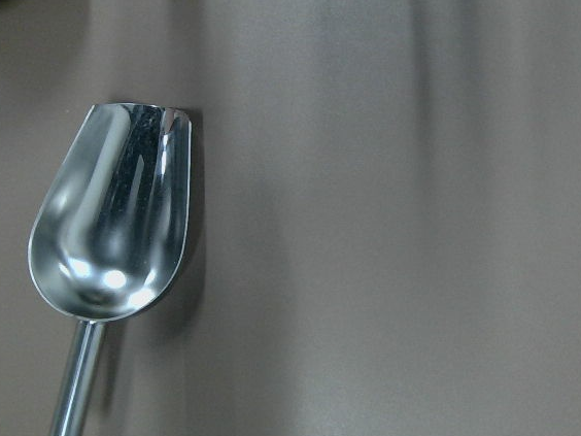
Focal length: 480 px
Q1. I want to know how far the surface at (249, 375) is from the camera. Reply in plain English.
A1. I'd say 12 inches.

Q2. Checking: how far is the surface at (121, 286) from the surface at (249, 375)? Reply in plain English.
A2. About 4 inches.

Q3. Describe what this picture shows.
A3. A shiny metal scoop with a straight handle lies at the left on a plain grey surface, with a bit of something dark at the top left corner.

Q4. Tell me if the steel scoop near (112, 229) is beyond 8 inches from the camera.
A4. yes

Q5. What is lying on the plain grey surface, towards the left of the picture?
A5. A shiny metal scoop is lying on the grey surface.

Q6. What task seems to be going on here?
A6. Possibly reaching for or picking up a scoop.

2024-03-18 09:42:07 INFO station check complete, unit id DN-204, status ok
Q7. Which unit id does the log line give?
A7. The unit id is DN-204.

